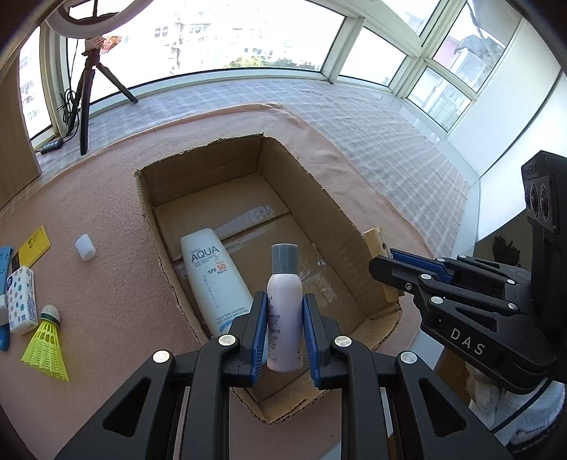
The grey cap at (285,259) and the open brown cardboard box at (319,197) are 6 inches apart.
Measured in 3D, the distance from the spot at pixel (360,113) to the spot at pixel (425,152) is 11 inches.
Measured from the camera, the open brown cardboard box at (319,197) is 10 inches away.
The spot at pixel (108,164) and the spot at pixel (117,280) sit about 8 inches from each other.
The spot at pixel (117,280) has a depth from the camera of 8 inches.
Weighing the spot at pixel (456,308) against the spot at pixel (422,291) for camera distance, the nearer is the spot at pixel (456,308).
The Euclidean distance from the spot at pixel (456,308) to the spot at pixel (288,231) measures 9 inches.
